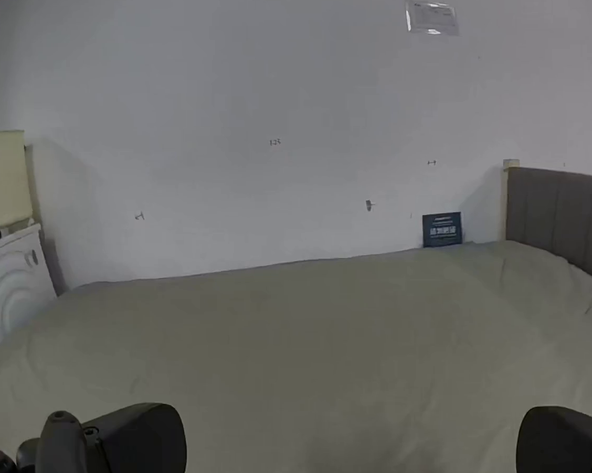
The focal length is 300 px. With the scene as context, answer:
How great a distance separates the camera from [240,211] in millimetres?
1184

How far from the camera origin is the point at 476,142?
3.409 feet

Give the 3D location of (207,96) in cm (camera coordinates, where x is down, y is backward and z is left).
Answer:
(-55.2, -109.2, 37.0)

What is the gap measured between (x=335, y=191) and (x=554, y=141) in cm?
107.7

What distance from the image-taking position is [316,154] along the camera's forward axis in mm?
1114

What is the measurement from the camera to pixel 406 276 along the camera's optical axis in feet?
2.75

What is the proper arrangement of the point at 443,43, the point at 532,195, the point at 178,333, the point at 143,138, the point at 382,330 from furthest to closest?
the point at 143,138
the point at 443,43
the point at 532,195
the point at 178,333
the point at 382,330

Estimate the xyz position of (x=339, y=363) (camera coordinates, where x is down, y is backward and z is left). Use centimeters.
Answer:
(23.1, -50.6, -7.4)

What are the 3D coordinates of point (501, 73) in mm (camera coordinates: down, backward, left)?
(-740, -952, -836)

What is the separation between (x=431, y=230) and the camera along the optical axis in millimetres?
1141

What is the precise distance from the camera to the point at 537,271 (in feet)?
2.11

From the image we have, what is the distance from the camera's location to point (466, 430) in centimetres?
29.7

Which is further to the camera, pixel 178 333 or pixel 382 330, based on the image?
pixel 178 333

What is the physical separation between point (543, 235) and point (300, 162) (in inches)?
36.25

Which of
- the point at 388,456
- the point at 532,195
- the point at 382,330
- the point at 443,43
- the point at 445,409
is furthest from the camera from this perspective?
the point at 443,43

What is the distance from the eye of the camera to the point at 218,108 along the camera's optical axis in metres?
1.10

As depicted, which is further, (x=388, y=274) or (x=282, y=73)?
(x=282, y=73)

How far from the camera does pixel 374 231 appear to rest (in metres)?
1.16

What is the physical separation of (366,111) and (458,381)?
98.3cm

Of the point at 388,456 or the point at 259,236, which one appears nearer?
the point at 388,456

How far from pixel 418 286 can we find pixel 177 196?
98.1 cm

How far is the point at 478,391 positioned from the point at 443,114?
3.435 ft

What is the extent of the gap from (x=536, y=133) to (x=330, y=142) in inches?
37.05
